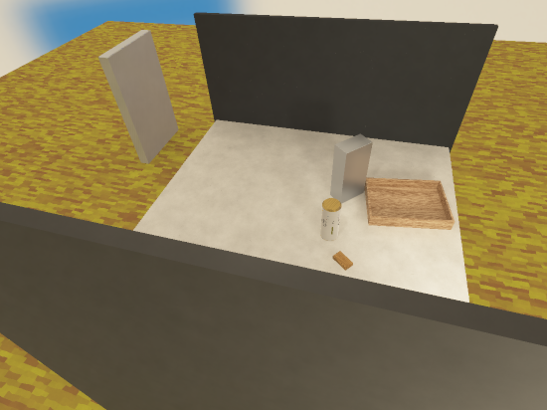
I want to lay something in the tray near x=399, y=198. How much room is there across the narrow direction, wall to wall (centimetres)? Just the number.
17.0
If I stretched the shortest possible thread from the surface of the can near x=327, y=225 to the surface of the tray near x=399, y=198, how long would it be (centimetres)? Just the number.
10.3
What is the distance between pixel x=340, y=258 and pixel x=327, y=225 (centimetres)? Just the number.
9.7
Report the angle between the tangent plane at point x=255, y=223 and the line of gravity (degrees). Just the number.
90
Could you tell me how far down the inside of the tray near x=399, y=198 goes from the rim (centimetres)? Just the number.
3.1
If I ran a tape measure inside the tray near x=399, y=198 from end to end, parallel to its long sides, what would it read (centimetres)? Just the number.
23.1
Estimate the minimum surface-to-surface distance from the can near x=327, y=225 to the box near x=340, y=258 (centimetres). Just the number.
4.6
